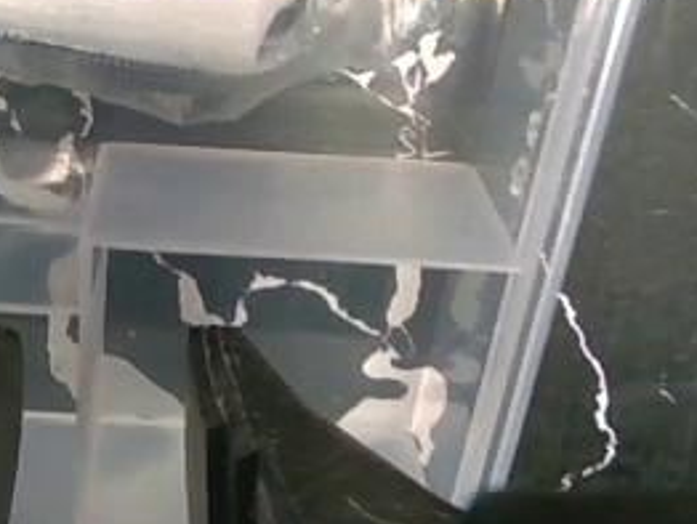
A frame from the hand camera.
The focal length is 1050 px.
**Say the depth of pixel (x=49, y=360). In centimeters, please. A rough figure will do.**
I'd say 16 cm.

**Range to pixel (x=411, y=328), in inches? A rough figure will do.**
The camera is 7 in from pixel (x=411, y=328).

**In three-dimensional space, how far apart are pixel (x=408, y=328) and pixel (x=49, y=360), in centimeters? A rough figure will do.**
Looks like 6 cm.

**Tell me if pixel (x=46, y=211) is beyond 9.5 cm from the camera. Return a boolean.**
true

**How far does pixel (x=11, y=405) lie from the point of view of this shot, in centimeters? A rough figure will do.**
Estimated at 12 cm.

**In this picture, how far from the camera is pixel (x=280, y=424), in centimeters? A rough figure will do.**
That's 10 cm.

